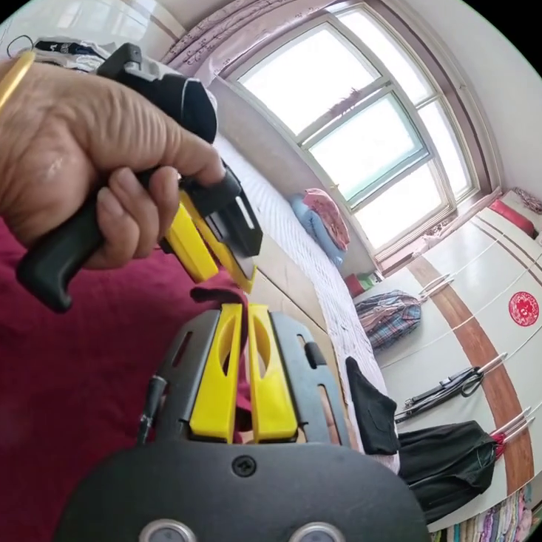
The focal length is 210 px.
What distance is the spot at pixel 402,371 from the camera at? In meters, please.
Close to 2.64 meters.
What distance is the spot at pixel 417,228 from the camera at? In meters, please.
Close to 4.26 meters.
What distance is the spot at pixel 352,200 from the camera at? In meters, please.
Close to 4.25 meters.
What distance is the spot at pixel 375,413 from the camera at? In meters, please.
Close to 0.97 meters.
